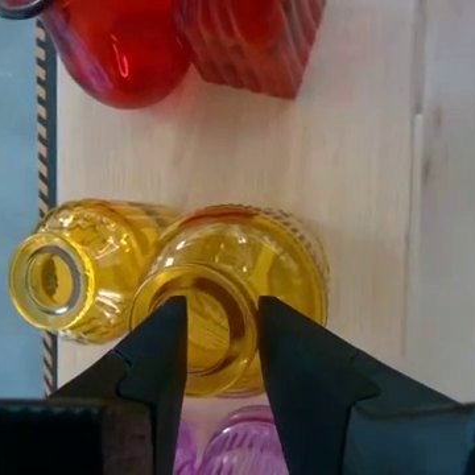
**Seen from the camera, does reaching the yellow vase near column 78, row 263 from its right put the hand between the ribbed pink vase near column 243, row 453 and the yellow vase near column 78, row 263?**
yes

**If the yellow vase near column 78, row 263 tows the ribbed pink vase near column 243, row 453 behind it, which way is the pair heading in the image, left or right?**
left

